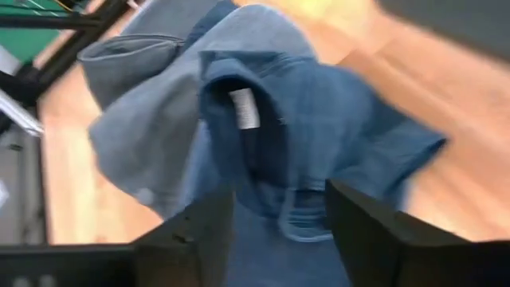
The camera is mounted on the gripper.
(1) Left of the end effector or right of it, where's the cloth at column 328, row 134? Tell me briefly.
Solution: right
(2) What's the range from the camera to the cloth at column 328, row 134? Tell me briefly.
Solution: Around 19.4 cm.
